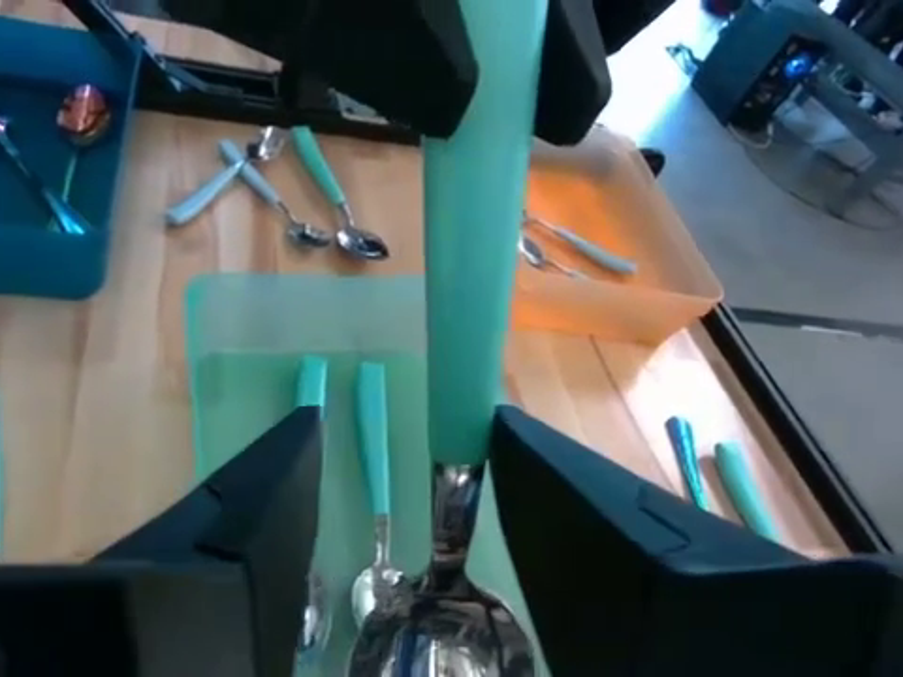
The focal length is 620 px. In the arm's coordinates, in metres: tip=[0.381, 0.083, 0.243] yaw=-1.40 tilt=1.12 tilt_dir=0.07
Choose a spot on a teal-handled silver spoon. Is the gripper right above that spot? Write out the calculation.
Teal-handled silver spoon: pixel (463, 283)
Where the gripper would land: (422, 441)
Offset right in the picture ≈ -0.002 m
Offset up in the picture ≈ 0.008 m
Picture right, in the arm's axes = (cos(yaw), sin(yaw)) = (cos(-1.40), sin(-1.40)) = (0.170, -0.985)
Picture up, in the arm's axes = (-sin(yaw), cos(yaw)) = (0.985, 0.170)
Move = offset right × picture right + offset up × picture up = -0.002 × (0.170, -0.985) + 0.008 × (0.985, 0.170) = (0.008, 0.003) m
New position = tip + move = (0.381, 0.083) + (0.008, 0.003) = (0.389, 0.086) m
Distance to move = √(0.008² + 0.003²) = 0.009 m
Lined up (within 0.02 m)? 0.009 < 0.02, so yes
